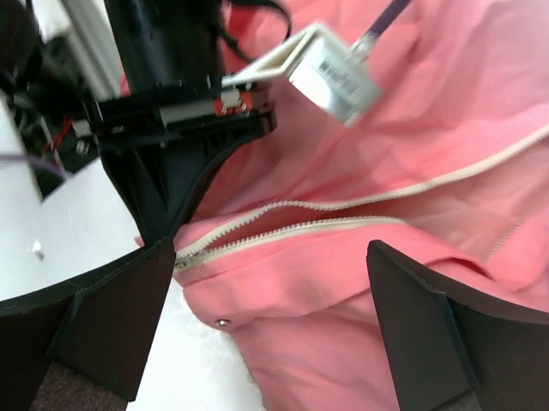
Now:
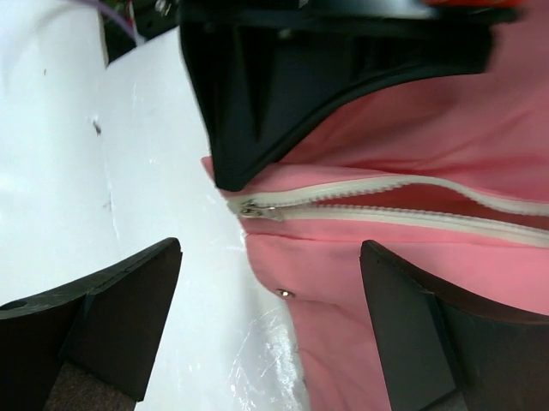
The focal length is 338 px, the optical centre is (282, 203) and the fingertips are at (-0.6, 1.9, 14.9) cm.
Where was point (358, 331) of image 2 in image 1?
[286, 333]
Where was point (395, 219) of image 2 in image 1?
[270, 239]
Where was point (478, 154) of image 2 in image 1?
[315, 180]
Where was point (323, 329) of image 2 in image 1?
[261, 344]
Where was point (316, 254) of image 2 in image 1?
[232, 281]
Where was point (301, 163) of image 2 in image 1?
[202, 219]
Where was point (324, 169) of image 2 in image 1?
[218, 218]
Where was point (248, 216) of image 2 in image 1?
[178, 269]
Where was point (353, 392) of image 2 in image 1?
[300, 389]
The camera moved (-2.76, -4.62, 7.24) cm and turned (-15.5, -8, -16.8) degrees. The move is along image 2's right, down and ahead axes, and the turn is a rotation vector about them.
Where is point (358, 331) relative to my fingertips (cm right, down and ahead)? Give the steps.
Match in image 1: (286, 333)
Lens distortion: small
Without the rotation = (286, 333) rotated by (15.5, 8, 16.8) degrees = (309, 240)
Shift in y = 240 - 331 = -91 px
Pixels from centre = 240 - 203 = 37 px
Depth = (focal length * move down - pixels from centre * move ahead) / shift = (338 * (-4.62) - 37 * 7.24) / (-91) = (-1561.56 - 267.88) / (-91) = -1829.44 / (-91) = 20.1 cm
Right of the camera = (x - centre x) * depth / focal length = (358 - 282) * 20.1 / 338 = 4.5 cm
Down from the camera = (y - centre y) * depth / focal length = (331 - 203) * 20.1 / 338 = 7.6 cm
From the fingertips = (right, down, depth) - fingertips = (4.5, 7.6, 20.1) - (-0.6, 1.9, 14.9) = (5.1, 5.7, 5.2) cm
Between the fingers? no
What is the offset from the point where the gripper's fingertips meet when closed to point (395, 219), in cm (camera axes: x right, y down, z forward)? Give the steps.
Match in image 1: (270, 239)
Lens distortion: small
Without the rotation = (270, 239) rotated by (15.5, 8, 16.8) degrees = (321, 150)
Shift in x = 321 - 395 = -74 px
Pixels from centre = 321 - 282 = 39 px
Depth = (focal length * move right - pixels from centre * move ahead) / shift = (338 * (-2.76) - 39 * 7.24) / (-74) = (-932.88 - 282.36) / (-74) = -1215.24 / (-74) = 16.4 cm
Right of the camera = (x - centre x) * depth / focal length = (395 - 282) * 16.4 / 338 = 5.5 cm
Down from the camera = (y - centre y) * depth / focal length = (219 - 203) * 16.4 / 338 = 0.8 cm
From the fingertips = (right, down, depth) - fingertips = (5.5, 0.8, 16.4) - (-0.6, 1.9, 14.9) = (6.1, -1.1, 1.5) cm
Between the fingers? no
